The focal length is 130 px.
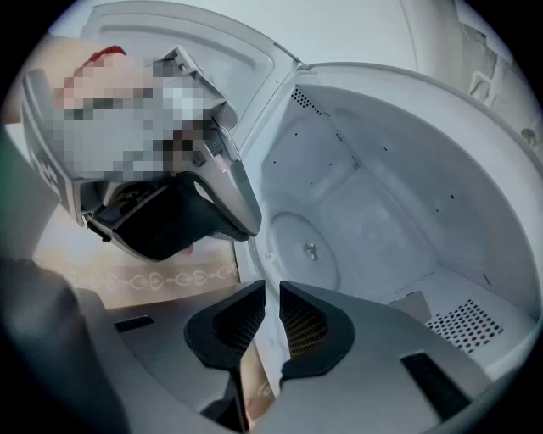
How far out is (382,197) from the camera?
0.24 metres

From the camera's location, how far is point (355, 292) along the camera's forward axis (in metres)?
0.21

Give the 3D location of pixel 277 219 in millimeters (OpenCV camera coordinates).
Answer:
(9, 2, 226)

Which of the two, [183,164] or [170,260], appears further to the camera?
[170,260]

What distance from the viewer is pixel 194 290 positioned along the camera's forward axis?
12.0 cm

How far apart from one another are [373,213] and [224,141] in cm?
32.1

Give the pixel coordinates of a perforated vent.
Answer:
(461, 326)

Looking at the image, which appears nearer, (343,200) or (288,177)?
(288,177)

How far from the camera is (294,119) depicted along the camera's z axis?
16.0 centimetres

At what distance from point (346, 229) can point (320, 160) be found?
0.18 m

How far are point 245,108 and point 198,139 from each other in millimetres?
104

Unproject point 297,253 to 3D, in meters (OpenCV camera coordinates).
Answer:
(0.040, 0.057, 0.200)

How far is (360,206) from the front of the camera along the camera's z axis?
0.917ft

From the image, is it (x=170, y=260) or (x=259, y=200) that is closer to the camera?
(x=170, y=260)

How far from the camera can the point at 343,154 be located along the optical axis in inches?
9.46

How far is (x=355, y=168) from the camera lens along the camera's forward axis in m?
0.27

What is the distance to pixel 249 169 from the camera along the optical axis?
0.21 metres

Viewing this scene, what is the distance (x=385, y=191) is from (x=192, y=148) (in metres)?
0.35
